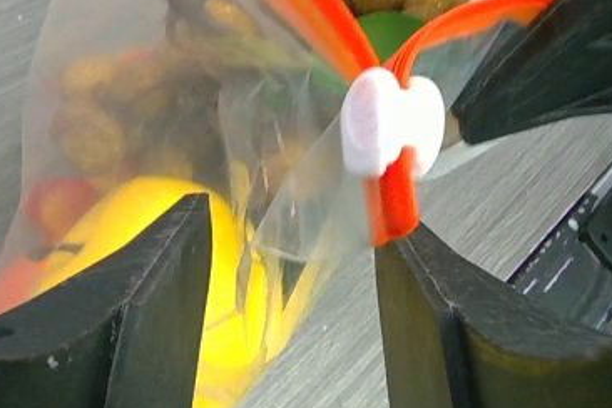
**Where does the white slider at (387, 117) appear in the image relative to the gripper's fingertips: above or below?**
The white slider at (387, 117) appears above the gripper's fingertips in the image.

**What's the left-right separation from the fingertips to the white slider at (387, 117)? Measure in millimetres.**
It comes to 15 millimetres right.

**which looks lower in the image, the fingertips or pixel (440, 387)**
In the image, pixel (440, 387) appears lower than the fingertips.

